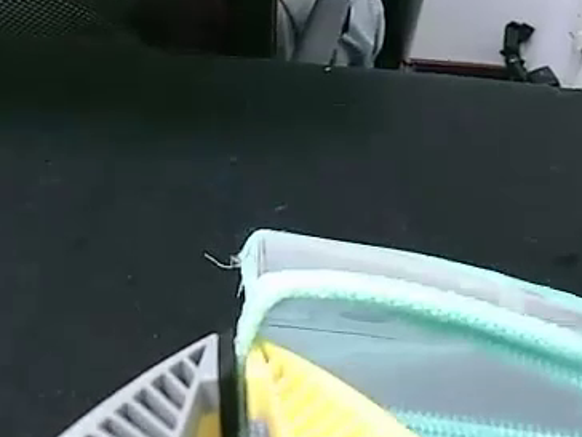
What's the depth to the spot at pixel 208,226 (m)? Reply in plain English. The spot at pixel 208,226 appears at a camera distance of 0.402 metres.
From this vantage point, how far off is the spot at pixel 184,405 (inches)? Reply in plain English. In this image, the depth of the spot at pixel 184,405 is roughly 4.3 inches.
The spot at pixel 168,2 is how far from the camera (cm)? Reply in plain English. In this image, the depth of the spot at pixel 168,2 is roughly 56.5 centimetres.
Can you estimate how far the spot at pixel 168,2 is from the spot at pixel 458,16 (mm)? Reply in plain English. Straight-line distance, the spot at pixel 458,16 to the spot at pixel 168,2: 980 millimetres.
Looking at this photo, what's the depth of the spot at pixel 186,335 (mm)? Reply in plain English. The distance from the camera to the spot at pixel 186,335 is 338 millimetres.
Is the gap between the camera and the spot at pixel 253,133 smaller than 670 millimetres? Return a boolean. True
